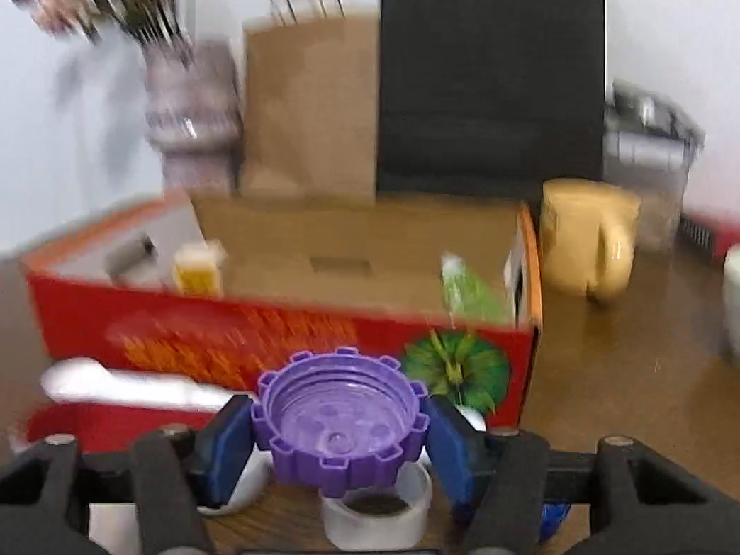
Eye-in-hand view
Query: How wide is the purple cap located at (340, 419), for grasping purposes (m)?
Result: My estimate is 0.043 meters.
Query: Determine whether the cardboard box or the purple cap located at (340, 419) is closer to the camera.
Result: the purple cap
